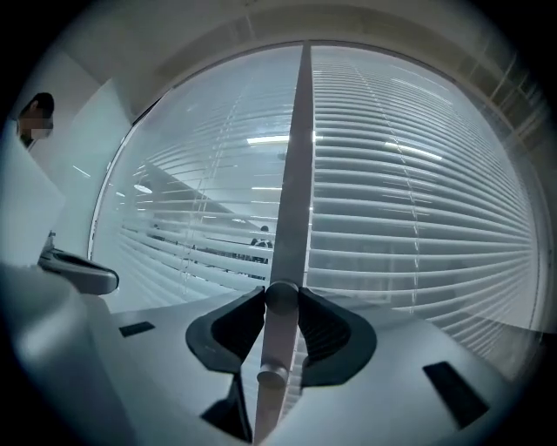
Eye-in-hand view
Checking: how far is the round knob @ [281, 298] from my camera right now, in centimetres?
About 11.0 centimetres.
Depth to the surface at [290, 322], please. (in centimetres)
It's about 11.1 centimetres away.
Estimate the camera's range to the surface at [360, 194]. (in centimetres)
15.4 centimetres, roughly.
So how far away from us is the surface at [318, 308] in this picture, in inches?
Its depth is about 3.0 inches.
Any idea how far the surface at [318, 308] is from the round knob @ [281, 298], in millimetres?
My estimate is 44 millimetres.
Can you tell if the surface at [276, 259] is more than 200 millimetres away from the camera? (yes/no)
No.
